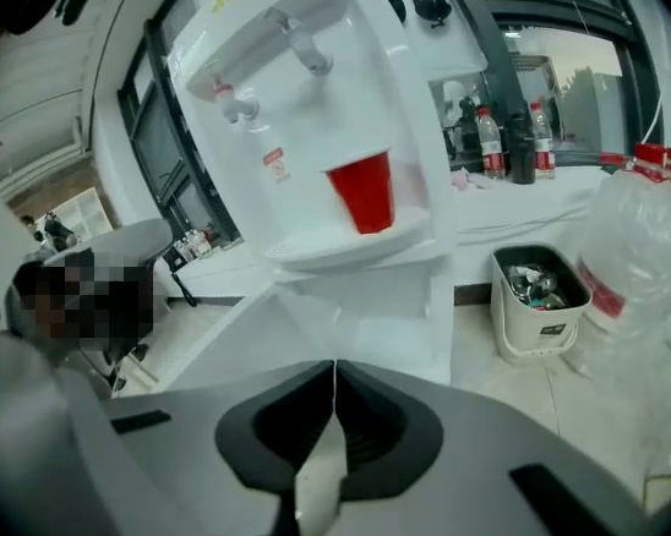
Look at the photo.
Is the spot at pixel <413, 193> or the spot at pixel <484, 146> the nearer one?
The spot at pixel <413, 193>.
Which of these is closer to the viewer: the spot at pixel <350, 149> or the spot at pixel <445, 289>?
The spot at pixel <350, 149>.
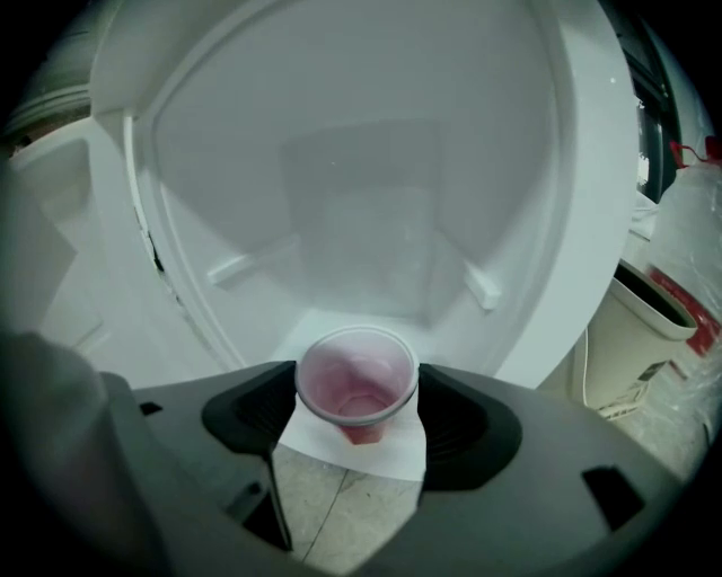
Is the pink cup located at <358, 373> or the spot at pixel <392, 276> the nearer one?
The pink cup located at <358, 373>.
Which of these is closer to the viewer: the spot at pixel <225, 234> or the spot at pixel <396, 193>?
The spot at pixel <225, 234>.
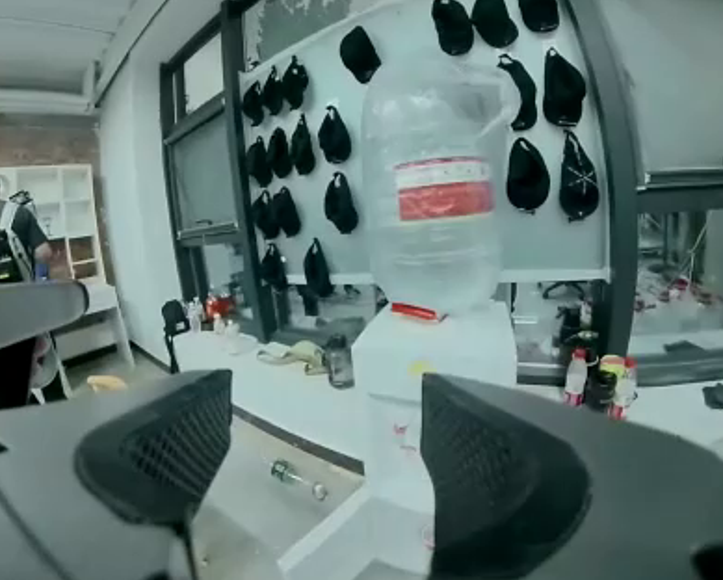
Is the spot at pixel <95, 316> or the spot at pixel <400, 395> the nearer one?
The spot at pixel <400, 395>.
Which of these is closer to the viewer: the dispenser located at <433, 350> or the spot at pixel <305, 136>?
The dispenser located at <433, 350>.
